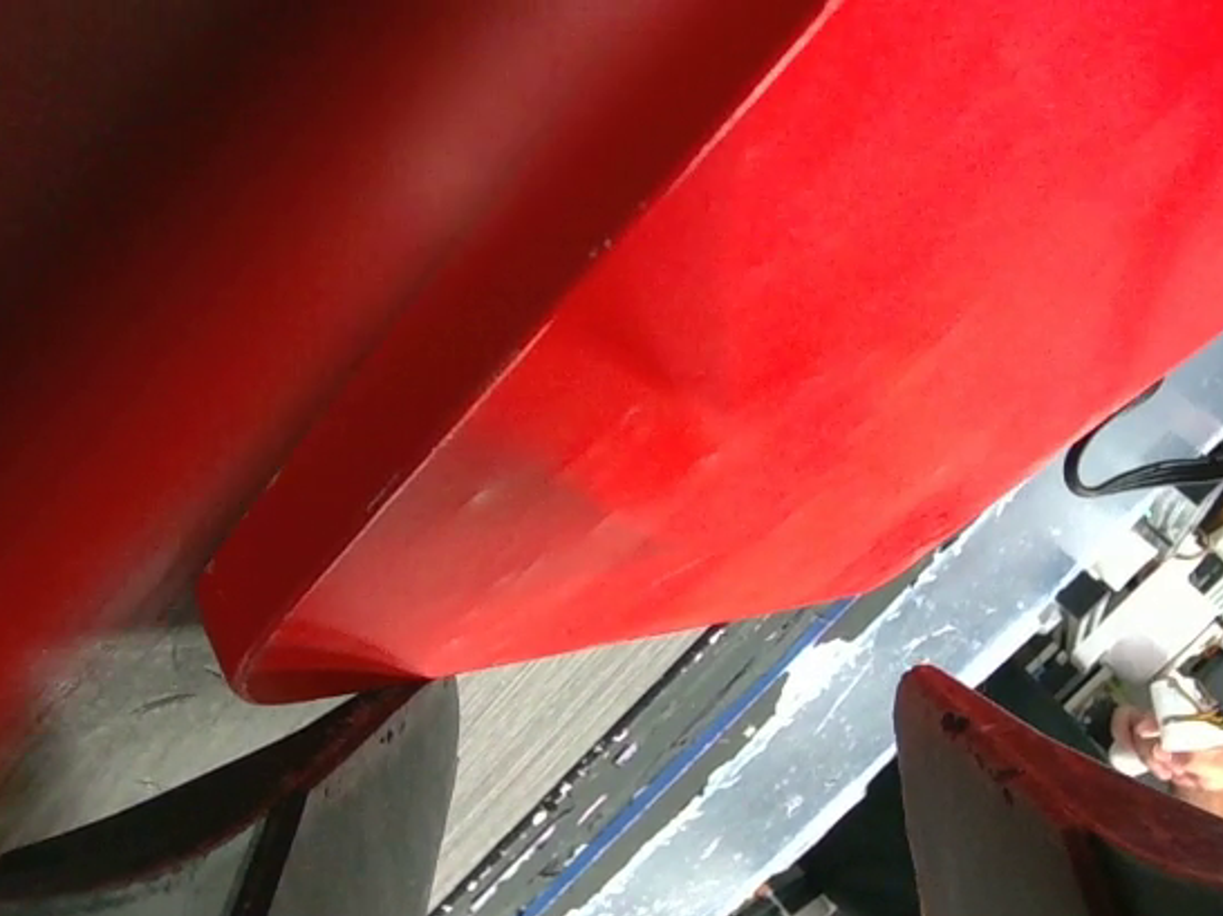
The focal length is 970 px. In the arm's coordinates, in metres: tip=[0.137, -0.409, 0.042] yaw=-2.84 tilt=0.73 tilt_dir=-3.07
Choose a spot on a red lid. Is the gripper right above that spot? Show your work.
Red lid: pixel (906, 337)
Going straight down, the gripper lands at: (619, 604)
Error right in the picture ≈ 0.040 m
Error up in the picture ≈ 0.044 m
Picture right, in the arm's axes = (cos(yaw), sin(yaw)) = (cos(-2.84), sin(-2.84)) = (-0.955, -0.297)
Picture up, in the arm's axes = (-sin(yaw), cos(yaw)) = (0.297, -0.955)
Move = error right · picture right + error up · picture up = 0.040 · (-0.955, -0.297) + 0.044 · (0.297, -0.955) = (-0.025, -0.054) m
Target = tip + move = (0.137, -0.409) + (-0.025, -0.054) = (0.112, -0.463) m
Length of the move = √((-0.025)² + (-0.054)²) = 0.060 m
Lined up (within 0.02 m)? 0.060 ≥ 0.02, so no
